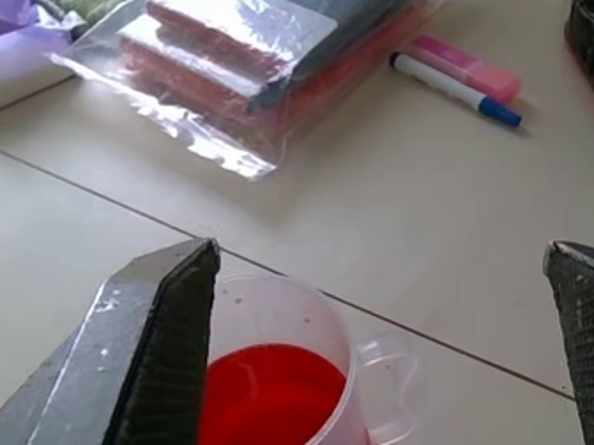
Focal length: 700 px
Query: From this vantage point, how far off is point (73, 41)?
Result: 61.9 cm
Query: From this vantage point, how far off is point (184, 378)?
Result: 8.0 cm
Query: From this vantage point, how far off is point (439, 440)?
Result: 33.3 cm
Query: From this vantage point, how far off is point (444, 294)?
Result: 39.3 cm
